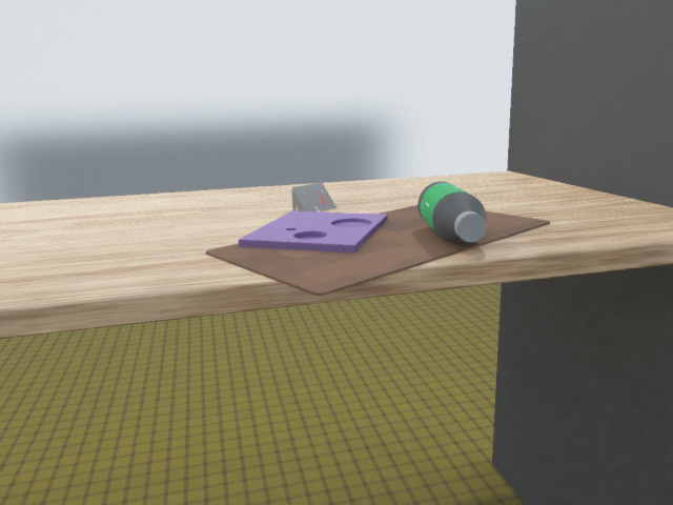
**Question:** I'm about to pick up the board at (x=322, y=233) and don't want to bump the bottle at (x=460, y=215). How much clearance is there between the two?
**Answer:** approx. 48 mm

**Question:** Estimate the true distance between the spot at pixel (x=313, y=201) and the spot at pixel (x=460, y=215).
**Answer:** approx. 313 mm

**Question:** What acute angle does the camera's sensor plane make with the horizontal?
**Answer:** approx. 75°

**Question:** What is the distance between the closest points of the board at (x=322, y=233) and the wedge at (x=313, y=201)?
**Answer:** approx. 37 mm

